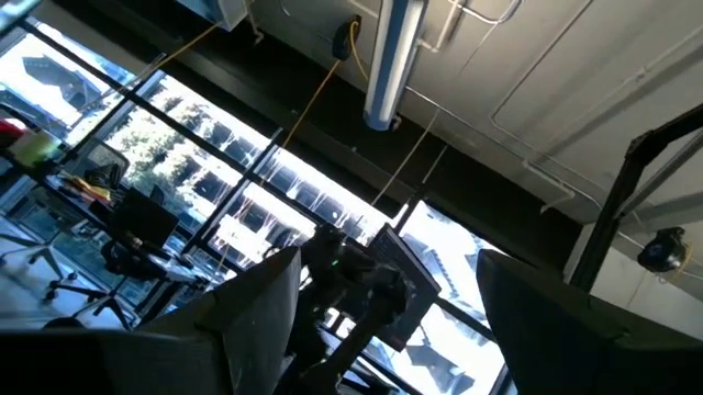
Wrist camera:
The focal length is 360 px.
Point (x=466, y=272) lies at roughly 3.5 metres from the camera.
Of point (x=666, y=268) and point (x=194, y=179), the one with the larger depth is point (x=194, y=179).
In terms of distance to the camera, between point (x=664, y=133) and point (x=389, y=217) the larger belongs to point (x=389, y=217).
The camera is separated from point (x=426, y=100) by 3.2 metres.
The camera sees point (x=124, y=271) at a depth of 2.7 metres.
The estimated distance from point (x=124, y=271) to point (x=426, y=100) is 2.9 metres.
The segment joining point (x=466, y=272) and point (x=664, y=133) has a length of 2.8 metres.
